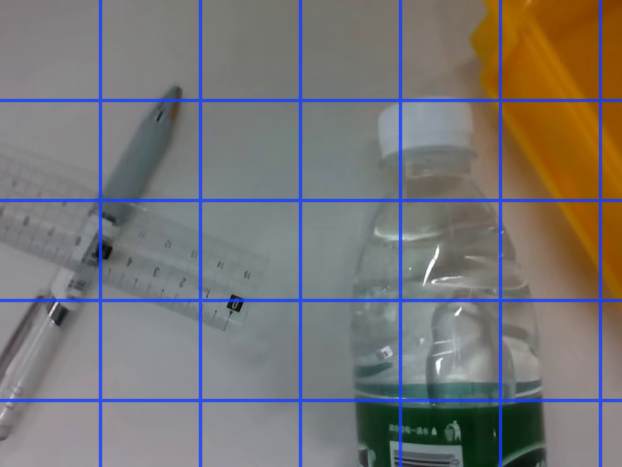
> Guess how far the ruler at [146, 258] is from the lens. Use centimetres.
Measured from the camera, the ruler at [146, 258] is 21.3 cm away.
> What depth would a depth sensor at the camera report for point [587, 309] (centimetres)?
The distance from the camera to point [587, 309] is 23.2 cm.
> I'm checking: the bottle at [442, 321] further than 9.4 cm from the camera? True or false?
True.
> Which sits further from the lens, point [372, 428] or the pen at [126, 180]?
Of the pair the pen at [126, 180] and point [372, 428], the one farther out is the pen at [126, 180].
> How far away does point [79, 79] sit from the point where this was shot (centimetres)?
Seen from the camera, point [79, 79] lies at a depth of 22.5 cm.
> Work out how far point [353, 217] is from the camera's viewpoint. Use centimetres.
The camera sees point [353, 217] at a depth of 22.8 cm.
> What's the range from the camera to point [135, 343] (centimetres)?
Point [135, 343] is at a depth of 21.4 cm.
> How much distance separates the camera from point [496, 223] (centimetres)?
The distance from the camera to point [496, 223] comes out to 20.5 cm.
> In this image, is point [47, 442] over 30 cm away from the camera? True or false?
False.
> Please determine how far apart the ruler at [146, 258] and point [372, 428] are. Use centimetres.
Straight-line distance, the ruler at [146, 258] to point [372, 428]: 9.9 cm.
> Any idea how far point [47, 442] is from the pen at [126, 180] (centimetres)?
The distance separating point [47, 442] and the pen at [126, 180] is roughly 9.6 cm.
